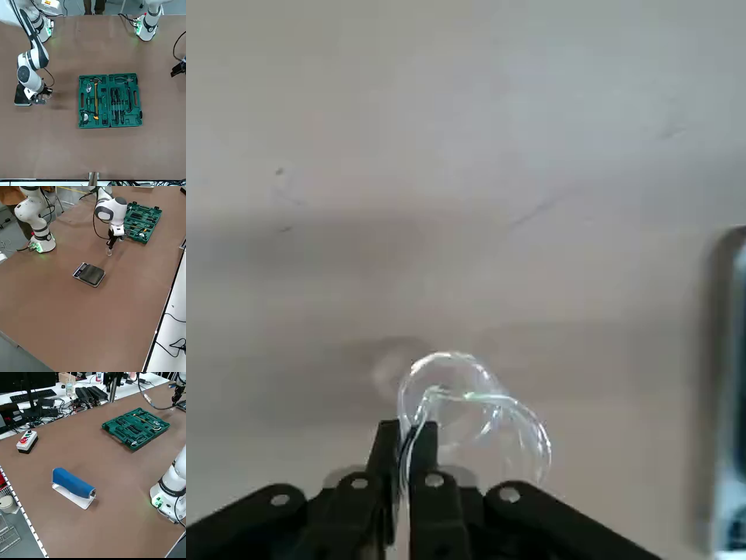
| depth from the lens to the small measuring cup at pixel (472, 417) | 21.2 centimetres. |
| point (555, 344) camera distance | 24.5 centimetres. |
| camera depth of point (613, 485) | 26.7 centimetres. |
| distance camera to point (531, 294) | 23.8 centimetres. |
